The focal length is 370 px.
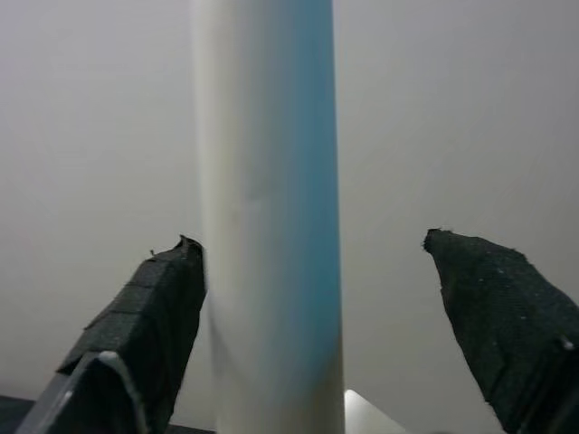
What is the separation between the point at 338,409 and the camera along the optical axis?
83mm

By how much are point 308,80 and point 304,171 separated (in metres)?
0.02

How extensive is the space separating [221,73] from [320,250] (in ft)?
0.14

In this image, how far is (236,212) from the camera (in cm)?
7.9

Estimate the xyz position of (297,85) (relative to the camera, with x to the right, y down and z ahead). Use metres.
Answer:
(0.001, -0.025, 0.070)

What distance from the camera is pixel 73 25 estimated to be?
35.6 cm

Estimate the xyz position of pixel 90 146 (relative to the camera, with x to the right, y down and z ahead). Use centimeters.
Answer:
(-21.2, -7.3, 38.6)

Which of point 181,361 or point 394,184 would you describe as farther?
point 394,184

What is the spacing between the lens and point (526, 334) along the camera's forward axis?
0.07 m

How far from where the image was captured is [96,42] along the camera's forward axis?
0.36 metres

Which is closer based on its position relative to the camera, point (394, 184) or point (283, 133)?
point (283, 133)

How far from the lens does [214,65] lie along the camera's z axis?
72 millimetres

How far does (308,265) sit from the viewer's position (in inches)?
3.21

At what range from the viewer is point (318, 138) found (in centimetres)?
8.3

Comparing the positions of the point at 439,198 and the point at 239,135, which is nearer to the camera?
the point at 239,135

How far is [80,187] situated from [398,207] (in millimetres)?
347

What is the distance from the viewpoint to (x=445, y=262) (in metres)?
0.10

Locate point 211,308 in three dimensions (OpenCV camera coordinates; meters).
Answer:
(-0.018, 0.021, 0.083)

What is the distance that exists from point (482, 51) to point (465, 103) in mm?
53
